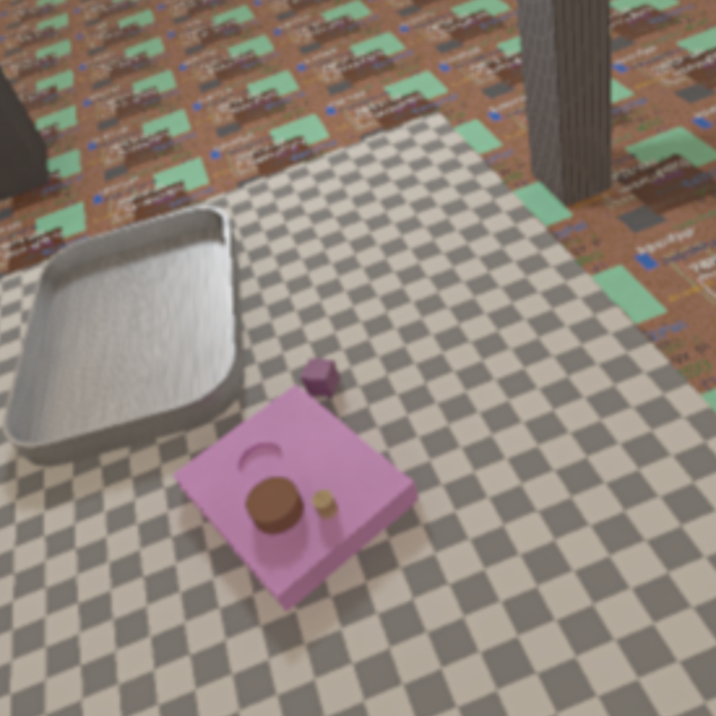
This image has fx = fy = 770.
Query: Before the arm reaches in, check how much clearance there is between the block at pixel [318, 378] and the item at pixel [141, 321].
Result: 2.5 inches
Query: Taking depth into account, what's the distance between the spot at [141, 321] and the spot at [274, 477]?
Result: 11.9 inches
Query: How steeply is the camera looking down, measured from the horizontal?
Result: 43°
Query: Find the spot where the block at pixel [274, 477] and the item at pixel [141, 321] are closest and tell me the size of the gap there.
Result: 1.7 inches
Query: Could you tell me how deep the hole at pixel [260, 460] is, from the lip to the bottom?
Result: 0.2 inches
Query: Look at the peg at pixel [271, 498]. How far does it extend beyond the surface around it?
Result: 0.6 inches
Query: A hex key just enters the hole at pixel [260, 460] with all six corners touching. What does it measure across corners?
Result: 1.4 inches
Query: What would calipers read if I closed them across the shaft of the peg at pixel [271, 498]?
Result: 1.5 inches
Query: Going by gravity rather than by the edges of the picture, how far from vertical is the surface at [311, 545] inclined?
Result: 89°
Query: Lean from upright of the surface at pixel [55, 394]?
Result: 90°
